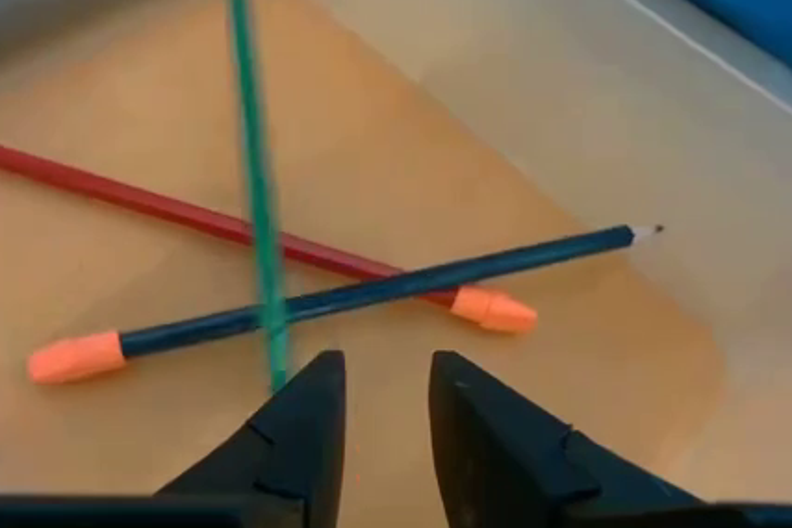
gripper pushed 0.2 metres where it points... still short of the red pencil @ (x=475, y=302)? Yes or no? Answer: No
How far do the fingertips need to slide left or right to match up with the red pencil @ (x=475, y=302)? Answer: Close to 3.2 centimetres right.
